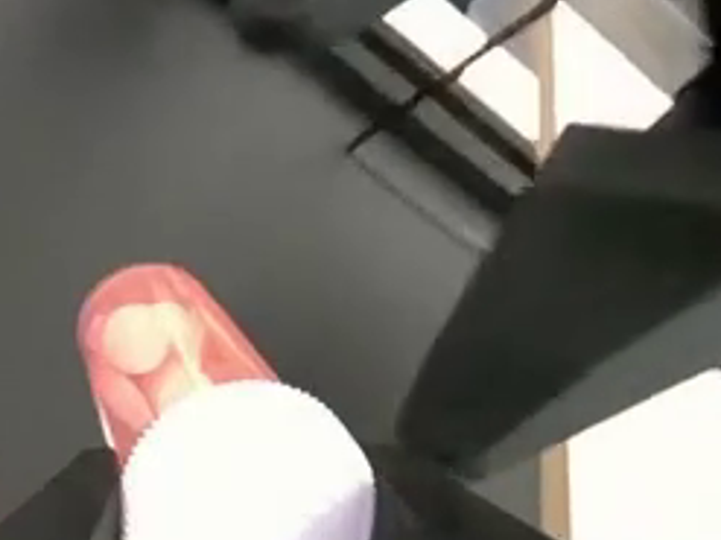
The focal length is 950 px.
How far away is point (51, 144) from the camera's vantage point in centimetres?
42.5

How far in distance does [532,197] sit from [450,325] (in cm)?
3.0

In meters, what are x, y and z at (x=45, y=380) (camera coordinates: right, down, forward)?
(-0.127, 0.045, 0.365)

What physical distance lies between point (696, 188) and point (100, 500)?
9.4cm

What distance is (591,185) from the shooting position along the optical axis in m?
0.149

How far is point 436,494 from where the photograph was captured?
0.303ft

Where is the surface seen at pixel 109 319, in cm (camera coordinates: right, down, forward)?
(-3.8, 0.8, 14.1)

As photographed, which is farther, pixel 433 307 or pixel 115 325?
pixel 433 307

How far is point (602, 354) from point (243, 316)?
0.359 meters

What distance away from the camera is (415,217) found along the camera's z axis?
2.026 ft

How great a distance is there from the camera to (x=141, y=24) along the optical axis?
1.679 feet

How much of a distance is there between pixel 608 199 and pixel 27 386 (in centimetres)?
27.5

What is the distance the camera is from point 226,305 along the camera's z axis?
0.461 m

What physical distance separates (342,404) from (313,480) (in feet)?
1.297

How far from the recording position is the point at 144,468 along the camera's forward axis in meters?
0.093

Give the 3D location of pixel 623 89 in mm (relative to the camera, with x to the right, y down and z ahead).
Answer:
(127, -90, 521)

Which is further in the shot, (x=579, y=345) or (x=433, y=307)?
(x=433, y=307)

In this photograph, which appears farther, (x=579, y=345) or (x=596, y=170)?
(x=596, y=170)

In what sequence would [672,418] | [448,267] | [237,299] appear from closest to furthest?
[672,418], [237,299], [448,267]

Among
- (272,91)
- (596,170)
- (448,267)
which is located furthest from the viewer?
(448,267)

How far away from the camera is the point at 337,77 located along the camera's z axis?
61.5cm

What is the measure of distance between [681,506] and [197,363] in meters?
0.290

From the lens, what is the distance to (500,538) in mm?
82
